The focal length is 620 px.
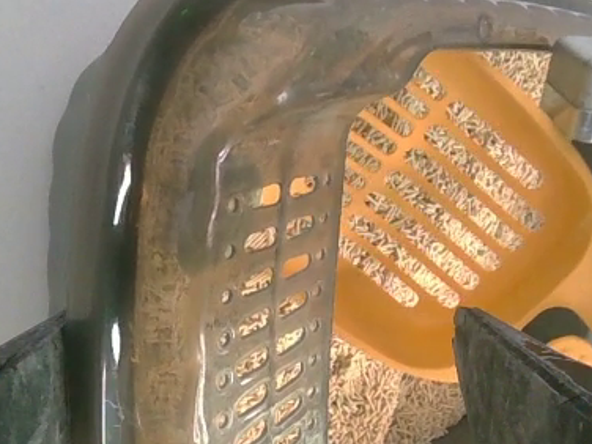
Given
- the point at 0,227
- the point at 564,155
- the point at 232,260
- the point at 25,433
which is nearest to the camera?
the point at 25,433

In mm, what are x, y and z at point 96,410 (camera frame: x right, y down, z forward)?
(-42, 39, 125)

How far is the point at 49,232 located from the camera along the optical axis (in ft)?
0.58

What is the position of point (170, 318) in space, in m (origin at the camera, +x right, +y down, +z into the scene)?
(-0.026, 0.021, 0.128)

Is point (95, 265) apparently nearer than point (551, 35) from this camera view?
Yes

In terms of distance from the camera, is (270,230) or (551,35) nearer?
(270,230)

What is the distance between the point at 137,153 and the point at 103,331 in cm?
3.7

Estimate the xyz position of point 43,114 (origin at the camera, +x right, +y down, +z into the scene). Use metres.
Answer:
(-0.070, -0.030, 0.168)

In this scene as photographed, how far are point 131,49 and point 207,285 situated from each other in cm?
5.1

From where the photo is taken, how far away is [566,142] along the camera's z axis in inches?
7.49

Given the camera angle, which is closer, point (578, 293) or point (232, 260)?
point (232, 260)

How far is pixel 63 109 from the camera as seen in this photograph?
172mm

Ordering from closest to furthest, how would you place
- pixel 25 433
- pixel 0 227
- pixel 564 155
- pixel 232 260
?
pixel 25 433 → pixel 232 260 → pixel 0 227 → pixel 564 155

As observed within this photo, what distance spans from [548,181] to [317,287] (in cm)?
8.7

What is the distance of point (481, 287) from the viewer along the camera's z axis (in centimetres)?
21.2

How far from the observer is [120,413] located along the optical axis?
12.7cm

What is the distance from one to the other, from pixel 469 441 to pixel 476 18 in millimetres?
280

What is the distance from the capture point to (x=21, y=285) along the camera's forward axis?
0.568 feet

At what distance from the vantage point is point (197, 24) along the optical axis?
0.408 feet

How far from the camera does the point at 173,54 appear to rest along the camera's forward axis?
12.2cm

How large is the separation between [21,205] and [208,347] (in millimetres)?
75

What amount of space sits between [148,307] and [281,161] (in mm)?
44

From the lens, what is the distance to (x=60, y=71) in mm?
168
